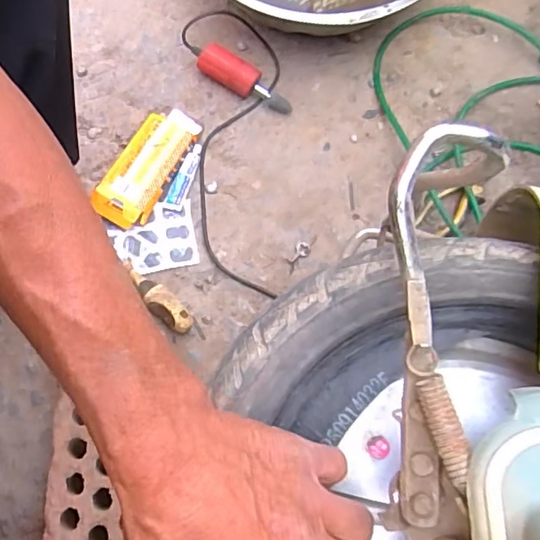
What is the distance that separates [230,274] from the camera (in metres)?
0.70

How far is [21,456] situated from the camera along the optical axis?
0.60 metres

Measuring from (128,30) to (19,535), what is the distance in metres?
0.70

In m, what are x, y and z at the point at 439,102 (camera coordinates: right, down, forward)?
(0.249, -0.258, 0.862)

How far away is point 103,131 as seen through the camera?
74.0 centimetres

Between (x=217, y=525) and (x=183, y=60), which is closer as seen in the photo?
(x=217, y=525)

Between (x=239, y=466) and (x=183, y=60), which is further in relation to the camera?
(x=183, y=60)

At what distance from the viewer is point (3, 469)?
59.4 centimetres

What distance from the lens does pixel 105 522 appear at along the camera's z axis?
20.30 inches

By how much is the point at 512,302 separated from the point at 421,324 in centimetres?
8.8

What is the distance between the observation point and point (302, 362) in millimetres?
336

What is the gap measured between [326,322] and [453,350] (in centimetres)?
9.3

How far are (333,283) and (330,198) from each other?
43.6 cm

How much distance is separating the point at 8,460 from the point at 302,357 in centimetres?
44.5

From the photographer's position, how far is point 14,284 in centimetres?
22.2

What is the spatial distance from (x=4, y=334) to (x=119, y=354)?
462mm

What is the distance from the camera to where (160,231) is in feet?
2.29

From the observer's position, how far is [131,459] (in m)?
0.23

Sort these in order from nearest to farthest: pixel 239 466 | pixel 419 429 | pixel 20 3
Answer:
pixel 239 466, pixel 419 429, pixel 20 3

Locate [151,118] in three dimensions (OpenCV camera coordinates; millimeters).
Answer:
(-168, -212, 724)

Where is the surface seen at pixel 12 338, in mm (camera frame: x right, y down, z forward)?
(-311, 82, 615)

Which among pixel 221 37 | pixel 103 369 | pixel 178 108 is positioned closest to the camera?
pixel 103 369

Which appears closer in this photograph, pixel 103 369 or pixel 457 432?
pixel 103 369
